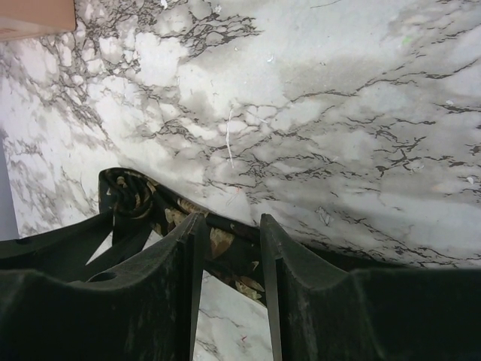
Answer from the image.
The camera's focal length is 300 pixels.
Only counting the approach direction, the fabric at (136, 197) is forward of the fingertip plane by 7.1 cm.
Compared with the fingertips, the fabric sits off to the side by 8.4 cm to the left.
